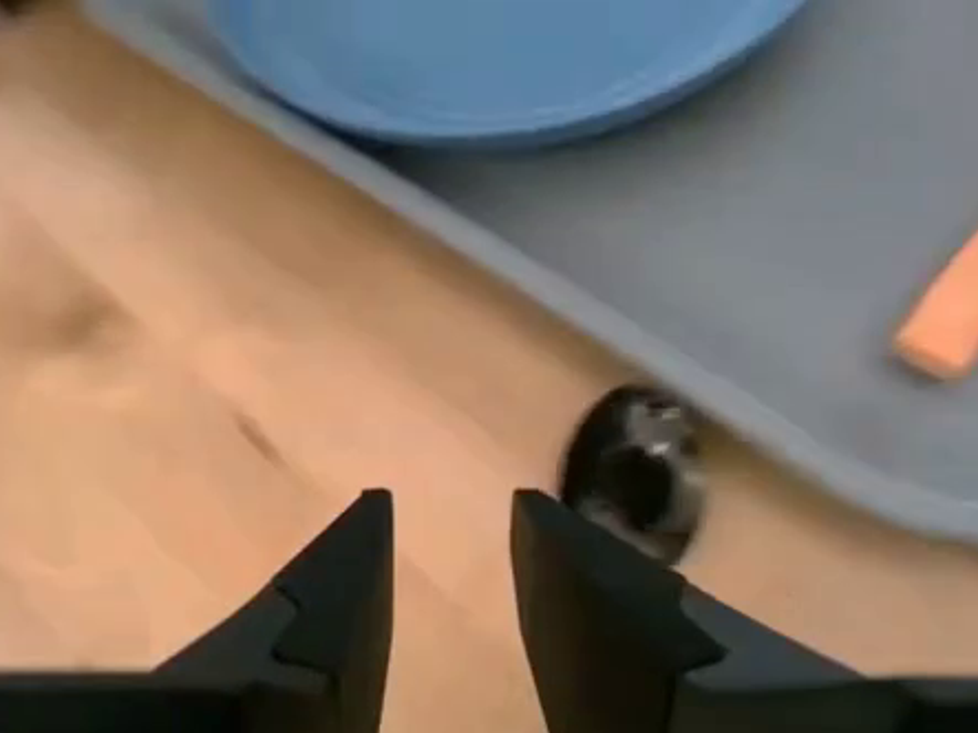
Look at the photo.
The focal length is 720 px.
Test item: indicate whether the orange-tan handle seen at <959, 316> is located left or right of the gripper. The orange-tan handle seen at <959, 316>? right.
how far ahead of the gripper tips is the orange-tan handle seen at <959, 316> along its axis Approx. 0.095 m.
